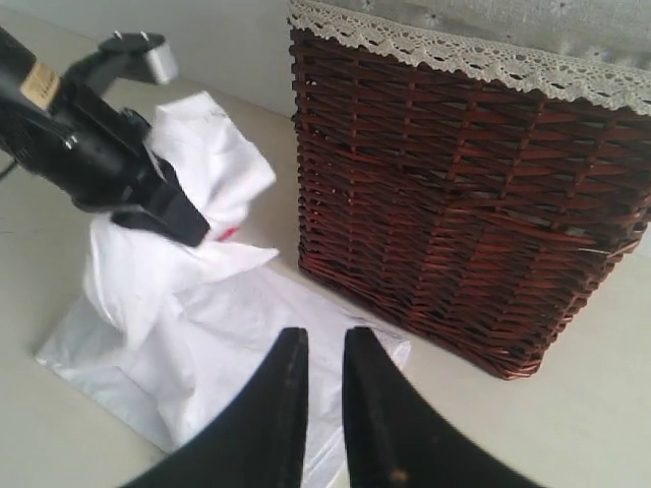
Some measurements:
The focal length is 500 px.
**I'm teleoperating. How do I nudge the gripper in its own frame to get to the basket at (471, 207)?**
right by 11.3 cm, down by 4.8 cm, forward by 26.0 cm

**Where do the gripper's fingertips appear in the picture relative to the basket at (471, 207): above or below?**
below

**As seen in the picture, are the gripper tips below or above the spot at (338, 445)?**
above

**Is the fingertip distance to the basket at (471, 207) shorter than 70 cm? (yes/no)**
yes

